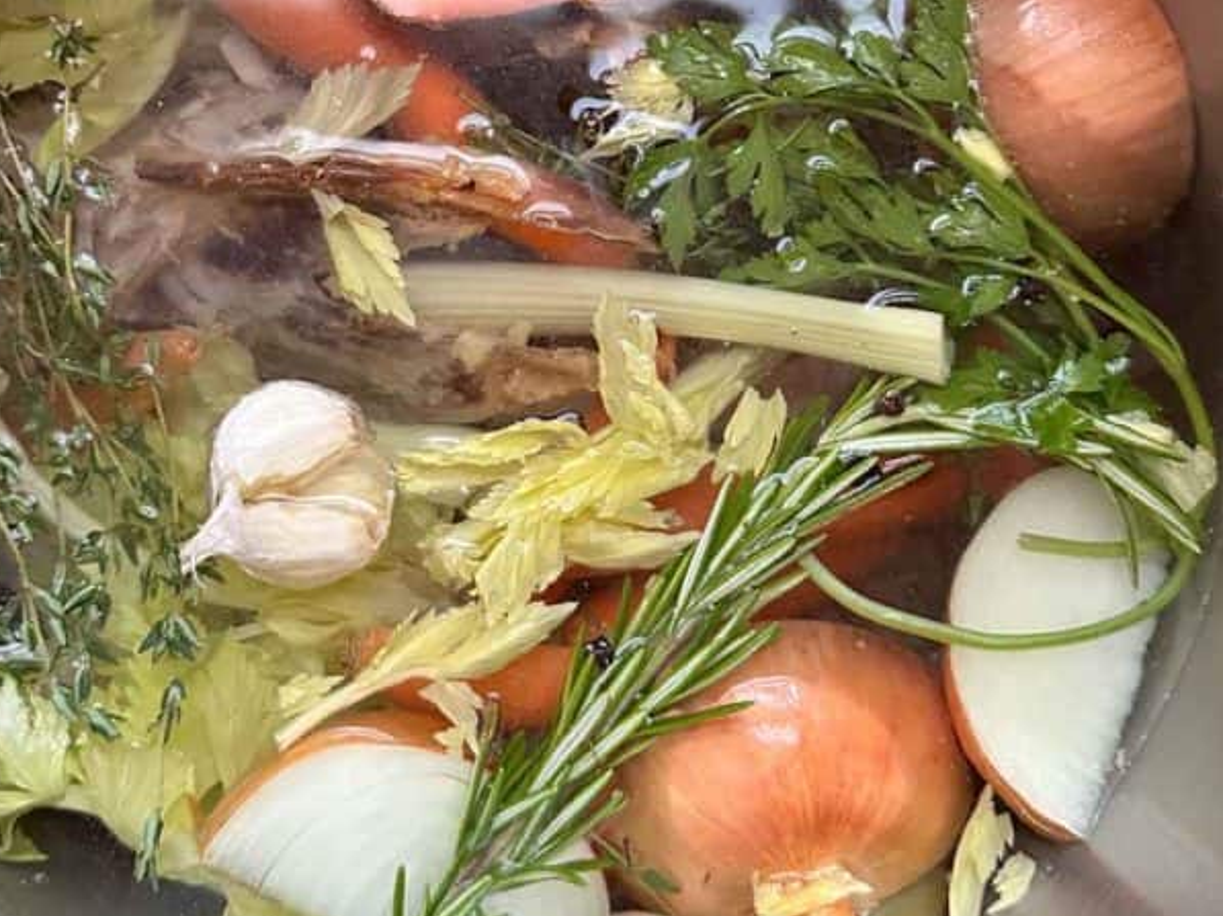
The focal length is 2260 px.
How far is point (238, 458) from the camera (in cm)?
45.6
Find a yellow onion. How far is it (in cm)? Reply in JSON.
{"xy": [802, 812], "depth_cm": 45.2}
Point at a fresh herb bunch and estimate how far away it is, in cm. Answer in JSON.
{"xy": [707, 650], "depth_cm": 45.1}
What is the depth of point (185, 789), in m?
0.476
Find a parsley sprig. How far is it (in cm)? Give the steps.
Pixel: (888, 187)
Opposite edges: (652, 46), (1211, 431)
Span in pixels = sqrt((1211 - 652)^2 + (431 - 46)^2) = 679 px
Physical span ≈ 14.1 cm
Distance = focal length * physical span / span in pixels = 2260 * 14.1 / 679 = 46.9 cm
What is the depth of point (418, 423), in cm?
48.8
